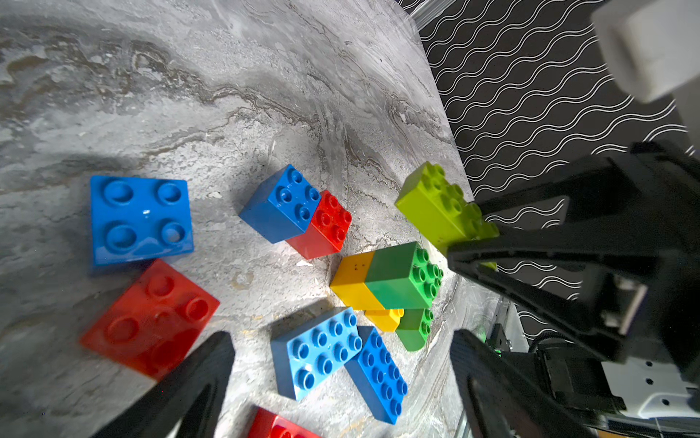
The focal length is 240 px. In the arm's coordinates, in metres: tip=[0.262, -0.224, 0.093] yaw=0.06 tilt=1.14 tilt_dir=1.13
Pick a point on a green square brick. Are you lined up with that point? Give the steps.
Green square brick: at (404, 280)
Going straight down, the gripper lands at: (244, 343)
Offset right in the image ~ 0.070 m
Offset up in the image ~ 0.034 m
Image right, in the arm's axes = (cos(yaw), sin(yaw)) = (cos(0.06), sin(0.06)) = (0.998, 0.060)
Image up, in the arm's axes = (-sin(yaw), cos(yaw)) = (-0.060, 0.998)
Move = offset right * image right + offset up * image up = 0.070 * (0.998, 0.060) + 0.034 * (-0.060, 0.998) = (0.068, 0.038) m
Goal = tip + move = (0.262, -0.224) + (0.068, 0.038) = (0.330, -0.186) m
Length of the move = sqrt(0.068**2 + 0.038**2) = 0.078 m
Lined up (within 0.02 m)? 0.078 >= 0.02, so no
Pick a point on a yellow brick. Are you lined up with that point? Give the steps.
Yellow brick: at (348, 286)
Going straight down, the gripper lands at: (244, 343)
Offset right in the image ~ 0.069 m
Offset up in the image ~ 0.037 m
Image right, in the arm's axes = (cos(yaw), sin(yaw)) = (cos(0.06), sin(0.06)) = (0.998, 0.060)
Image up, in the arm's axes = (-sin(yaw), cos(yaw)) = (-0.060, 0.998)
Move = offset right * image right + offset up * image up = 0.069 * (0.998, 0.060) + 0.037 * (-0.060, 0.998) = (0.067, 0.041) m
Goal = tip + move = (0.262, -0.224) + (0.067, 0.041) = (0.329, -0.183) m
Length of the move = sqrt(0.067**2 + 0.041**2) = 0.079 m
Lined up (within 0.02 m)? 0.079 >= 0.02, so no
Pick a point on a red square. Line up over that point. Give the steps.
Red square: at (147, 332)
Going straight down, the gripper lands at: (244, 343)
Offset right in the image ~ -0.057 m
Offset up in the image ~ 0.005 m
Image right, in the arm's axes = (cos(yaw), sin(yaw)) = (cos(0.06), sin(0.06)) = (0.998, 0.060)
Image up, in the arm's axes = (-sin(yaw), cos(yaw)) = (-0.060, 0.998)
Move = offset right * image right + offset up * image up = -0.057 * (0.998, 0.060) + 0.005 * (-0.060, 0.998) = (-0.057, 0.002) m
Goal = tip + move = (0.262, -0.224) + (-0.057, 0.002) = (0.205, -0.222) m
Length of the move = sqrt((-0.057)**2 + 0.002**2) = 0.057 m
Lined up before moving (within 0.02 m)? 0.057 >= 0.02, so no
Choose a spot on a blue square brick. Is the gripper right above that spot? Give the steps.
Blue square brick: at (142, 219)
Going straight down, the gripper lands at: (244, 343)
Offset right in the image ~ -0.070 m
Offset up in the image ~ 0.042 m
Image right, in the arm's axes = (cos(yaw), sin(yaw)) = (cos(0.06), sin(0.06)) = (0.998, 0.060)
Image up, in the arm's axes = (-sin(yaw), cos(yaw)) = (-0.060, 0.998)
Move = offset right * image right + offset up * image up = -0.070 * (0.998, 0.060) + 0.042 * (-0.060, 0.998) = (-0.072, 0.038) m
Goal = tip + move = (0.262, -0.224) + (-0.072, 0.038) = (0.190, -0.186) m
Length of the move = sqrt((-0.072)**2 + 0.038**2) = 0.081 m
Lined up (within 0.02 m)? 0.081 >= 0.02, so no
